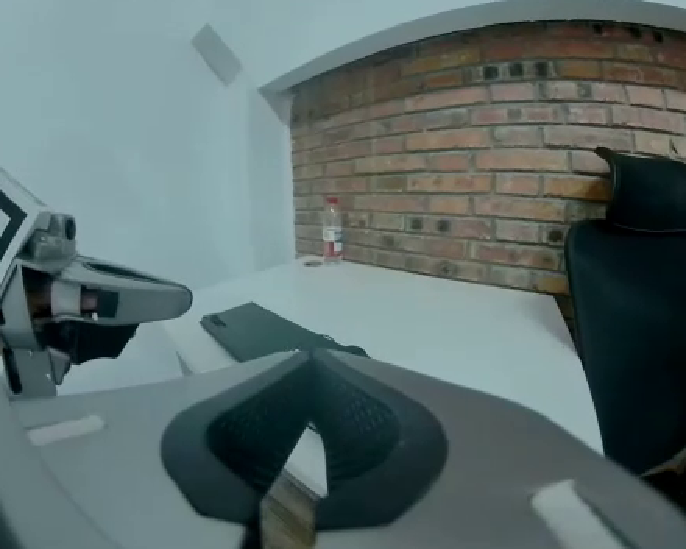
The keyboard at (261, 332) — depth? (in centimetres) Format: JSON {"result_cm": 38.0}
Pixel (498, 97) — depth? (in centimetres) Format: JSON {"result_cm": 44.5}
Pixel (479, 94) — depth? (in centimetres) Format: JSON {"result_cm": 46.5}
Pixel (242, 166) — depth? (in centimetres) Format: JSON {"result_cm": 73.1}
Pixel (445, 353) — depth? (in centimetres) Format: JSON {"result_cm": 35.3}
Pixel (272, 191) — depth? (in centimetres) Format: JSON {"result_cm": 83.8}
